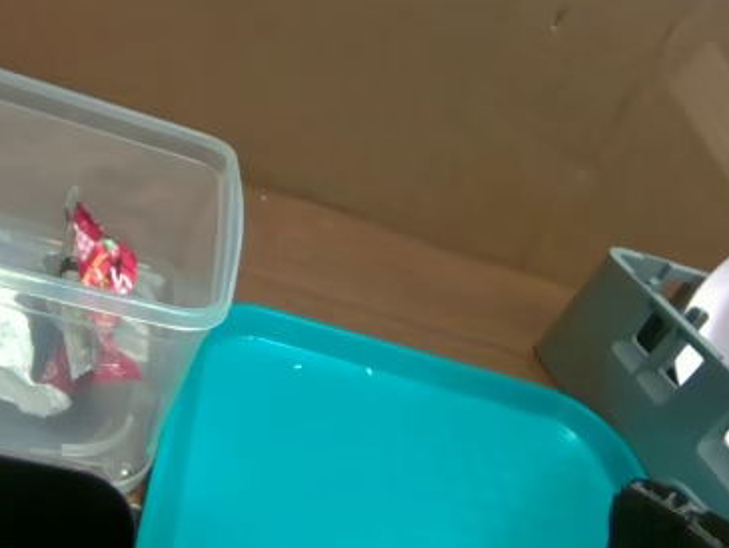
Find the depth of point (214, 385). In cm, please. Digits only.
35.4
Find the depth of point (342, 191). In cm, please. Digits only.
62.3
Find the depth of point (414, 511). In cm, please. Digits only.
33.7
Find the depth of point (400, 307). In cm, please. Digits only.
52.1
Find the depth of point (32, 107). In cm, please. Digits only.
34.3
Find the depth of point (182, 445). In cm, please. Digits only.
30.9
